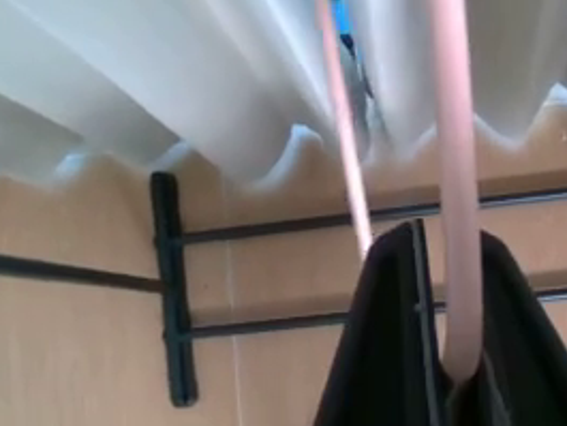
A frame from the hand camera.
camera-to-point (270,161) distance (metres) = 1.2
point (285,200) z distance from camera (metres) = 1.3
farther from viewpoint point (174,148) vs point (495,82) = point (174,148)
depth of point (123,28) (metres) = 0.7
